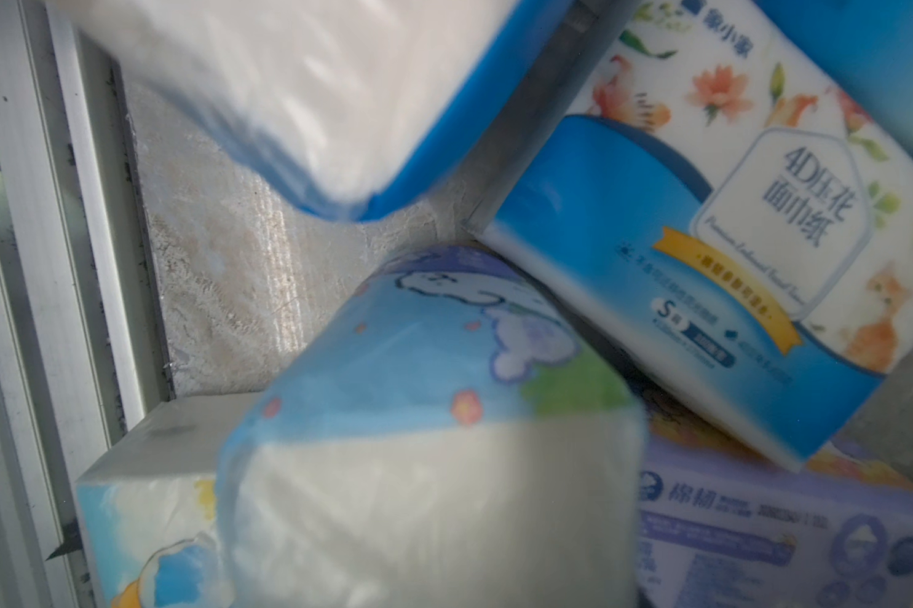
The real-world length of the white-sided tissue pack at pixel (717, 210) comes to approximately twelve centimetres.
The blue-and-white tissue pack at pixel (340, 23) is at a depth of five centimetres.
The white-sided tissue pack at pixel (717, 210) sits eleven centimetres from the camera.
